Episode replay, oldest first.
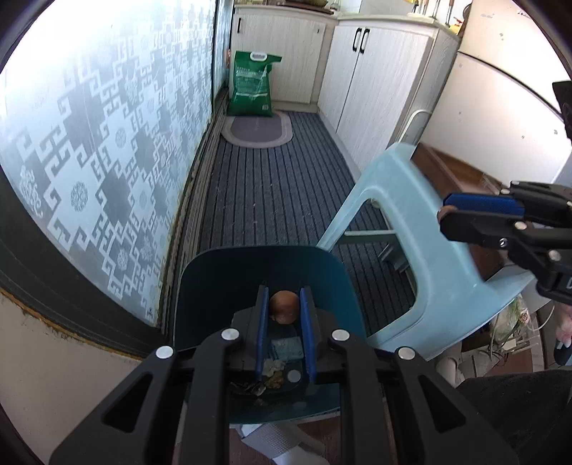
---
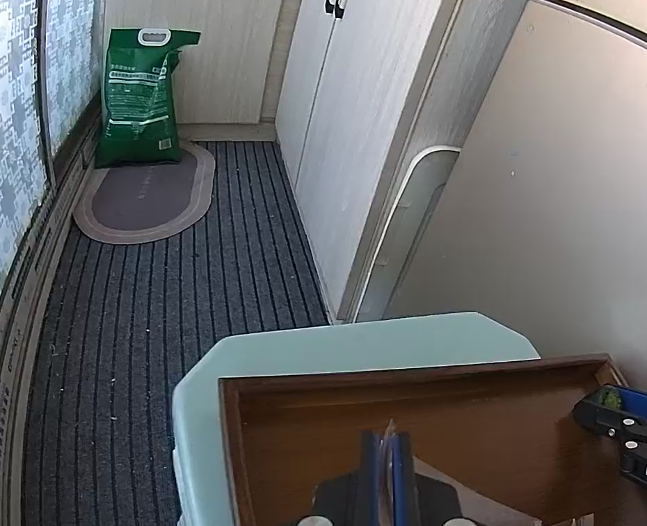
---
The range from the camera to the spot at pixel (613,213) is 28.9 cm.
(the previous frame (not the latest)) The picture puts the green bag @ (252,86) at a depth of 103.7 cm.
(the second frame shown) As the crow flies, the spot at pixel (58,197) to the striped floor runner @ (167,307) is 41.7 cm.
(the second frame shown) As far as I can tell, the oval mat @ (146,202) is 106.6 cm from the camera.
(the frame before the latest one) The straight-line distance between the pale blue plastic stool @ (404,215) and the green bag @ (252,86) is 120.9 cm.
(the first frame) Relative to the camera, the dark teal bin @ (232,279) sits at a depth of 33.6 cm.
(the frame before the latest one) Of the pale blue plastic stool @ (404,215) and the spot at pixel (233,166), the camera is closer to the pale blue plastic stool @ (404,215).
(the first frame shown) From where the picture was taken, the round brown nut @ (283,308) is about 11.5 cm away.
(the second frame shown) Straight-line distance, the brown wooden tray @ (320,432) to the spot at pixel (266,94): 130.3 cm.
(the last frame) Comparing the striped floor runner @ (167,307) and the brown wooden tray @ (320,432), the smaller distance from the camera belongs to the brown wooden tray.
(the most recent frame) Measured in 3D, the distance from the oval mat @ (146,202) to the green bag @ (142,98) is 32.8 cm.
